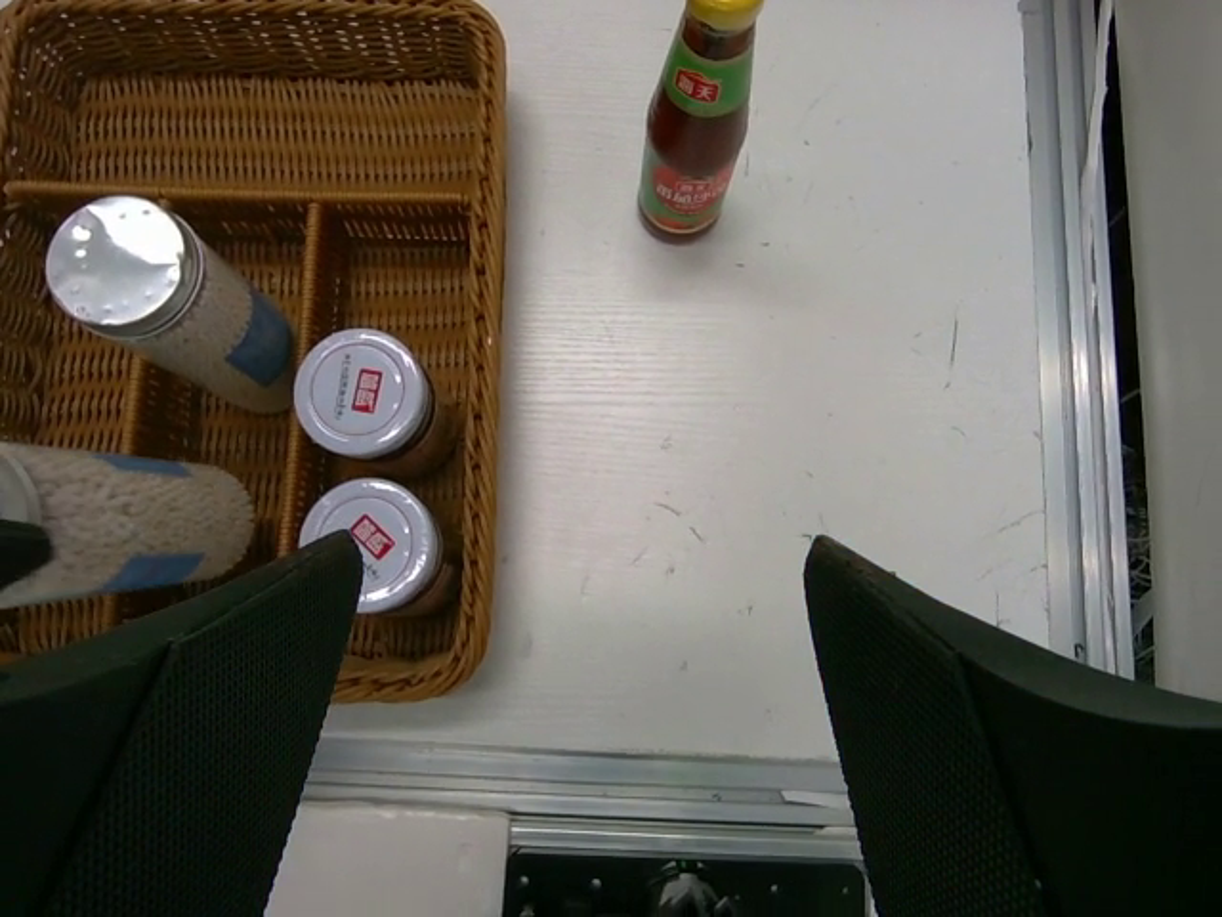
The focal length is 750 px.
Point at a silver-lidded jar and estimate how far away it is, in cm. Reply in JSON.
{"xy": [134, 272], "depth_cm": 29.9}
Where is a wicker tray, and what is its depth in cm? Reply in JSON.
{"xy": [325, 134], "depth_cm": 47.2}
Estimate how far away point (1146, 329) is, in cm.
49.5
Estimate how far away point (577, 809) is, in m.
0.42
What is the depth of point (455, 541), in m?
0.41
